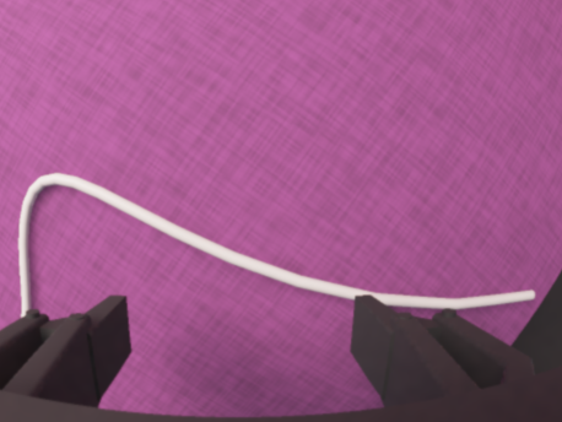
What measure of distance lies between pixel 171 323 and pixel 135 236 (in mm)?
43

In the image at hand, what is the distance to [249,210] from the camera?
15.5 centimetres

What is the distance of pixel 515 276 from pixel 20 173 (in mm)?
255

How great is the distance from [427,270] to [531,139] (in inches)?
3.49

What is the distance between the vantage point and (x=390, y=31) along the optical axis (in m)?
0.149

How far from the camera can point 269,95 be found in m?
0.149

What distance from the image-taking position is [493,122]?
157 millimetres

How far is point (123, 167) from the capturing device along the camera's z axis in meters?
0.149

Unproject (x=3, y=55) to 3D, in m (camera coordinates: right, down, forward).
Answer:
(-0.136, -0.079, 0.137)

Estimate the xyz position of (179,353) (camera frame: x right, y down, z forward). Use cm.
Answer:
(-4.7, 6.8, 16.1)

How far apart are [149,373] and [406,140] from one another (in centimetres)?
16.3

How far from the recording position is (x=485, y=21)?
0.150 meters

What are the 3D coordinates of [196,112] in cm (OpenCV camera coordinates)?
(-3.5, -4.1, 14.8)

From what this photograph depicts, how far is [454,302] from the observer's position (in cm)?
16.2

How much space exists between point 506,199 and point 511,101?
0.049 meters

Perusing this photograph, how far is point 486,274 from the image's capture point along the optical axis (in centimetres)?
16.7

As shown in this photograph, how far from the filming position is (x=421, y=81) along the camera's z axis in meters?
0.152
